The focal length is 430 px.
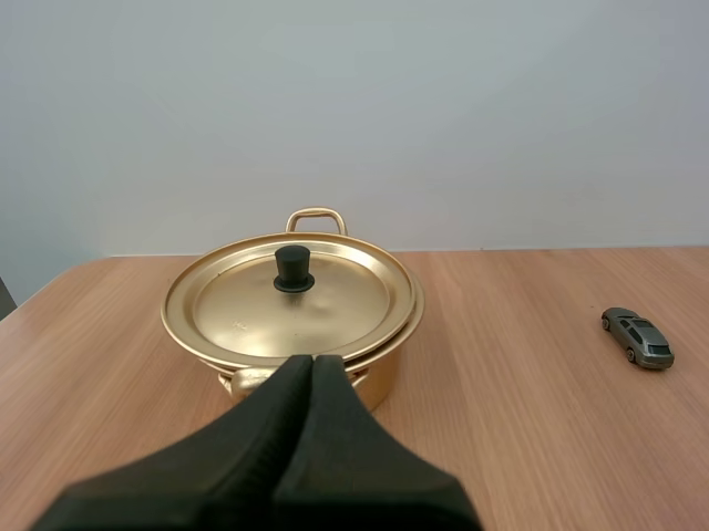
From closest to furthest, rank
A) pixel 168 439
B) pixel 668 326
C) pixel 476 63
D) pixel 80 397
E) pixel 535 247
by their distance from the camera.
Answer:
pixel 168 439 → pixel 80 397 → pixel 668 326 → pixel 476 63 → pixel 535 247

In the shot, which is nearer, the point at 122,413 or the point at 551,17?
the point at 122,413

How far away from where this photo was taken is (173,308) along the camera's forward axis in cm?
27.2

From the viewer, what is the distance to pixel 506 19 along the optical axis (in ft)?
1.240

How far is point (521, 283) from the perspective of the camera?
1.410 feet

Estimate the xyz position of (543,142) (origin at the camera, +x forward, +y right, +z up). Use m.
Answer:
(0.434, 0.183, 0.124)

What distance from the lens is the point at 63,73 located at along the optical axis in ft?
1.329

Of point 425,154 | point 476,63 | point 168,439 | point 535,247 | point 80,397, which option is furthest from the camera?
point 535,247

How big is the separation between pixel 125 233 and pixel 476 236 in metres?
0.404

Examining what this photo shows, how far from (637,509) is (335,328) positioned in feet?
0.620

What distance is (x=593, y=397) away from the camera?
0.967ft

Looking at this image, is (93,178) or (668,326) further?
(93,178)

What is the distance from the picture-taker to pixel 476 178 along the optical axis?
1.495ft

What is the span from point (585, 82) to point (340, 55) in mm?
232

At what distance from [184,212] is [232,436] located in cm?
45.4

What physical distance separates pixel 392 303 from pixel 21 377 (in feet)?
0.960

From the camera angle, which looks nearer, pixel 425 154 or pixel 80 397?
pixel 80 397

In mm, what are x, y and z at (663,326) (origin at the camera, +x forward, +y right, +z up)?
(362, 255, -53)

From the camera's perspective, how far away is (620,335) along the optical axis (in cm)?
33.5

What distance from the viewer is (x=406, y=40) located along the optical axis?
1.273ft

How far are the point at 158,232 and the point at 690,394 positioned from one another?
1.701 ft

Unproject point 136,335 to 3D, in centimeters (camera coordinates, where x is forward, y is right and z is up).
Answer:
(37.0, -19.5, -6.2)

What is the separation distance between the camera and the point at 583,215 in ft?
1.560
